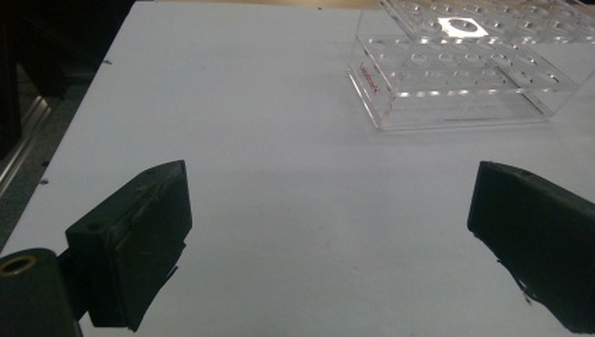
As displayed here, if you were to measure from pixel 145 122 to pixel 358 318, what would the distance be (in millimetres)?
177

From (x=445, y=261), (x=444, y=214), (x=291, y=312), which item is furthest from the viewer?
(x=444, y=214)

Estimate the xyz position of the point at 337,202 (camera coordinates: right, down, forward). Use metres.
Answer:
(0.023, 0.020, 0.177)

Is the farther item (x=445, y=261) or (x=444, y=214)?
(x=444, y=214)

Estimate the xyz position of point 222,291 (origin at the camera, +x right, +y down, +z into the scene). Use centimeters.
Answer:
(-3.4, 5.6, 13.9)

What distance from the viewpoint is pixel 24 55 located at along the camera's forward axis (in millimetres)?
982

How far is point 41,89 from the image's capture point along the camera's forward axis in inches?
42.59

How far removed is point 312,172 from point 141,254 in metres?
0.133

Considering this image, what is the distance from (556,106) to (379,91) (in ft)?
0.507

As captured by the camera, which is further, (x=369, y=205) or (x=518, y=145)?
(x=518, y=145)

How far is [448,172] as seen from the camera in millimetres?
202

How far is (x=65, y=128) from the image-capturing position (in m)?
1.070

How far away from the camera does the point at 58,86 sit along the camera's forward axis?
1123 millimetres

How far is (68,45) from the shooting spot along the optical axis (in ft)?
3.361

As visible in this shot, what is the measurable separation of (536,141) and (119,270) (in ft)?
0.923

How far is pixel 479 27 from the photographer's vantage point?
19.0 cm

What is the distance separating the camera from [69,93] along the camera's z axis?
1.189 meters

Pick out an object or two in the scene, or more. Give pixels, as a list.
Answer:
- empty clear plastic rack [462,77]
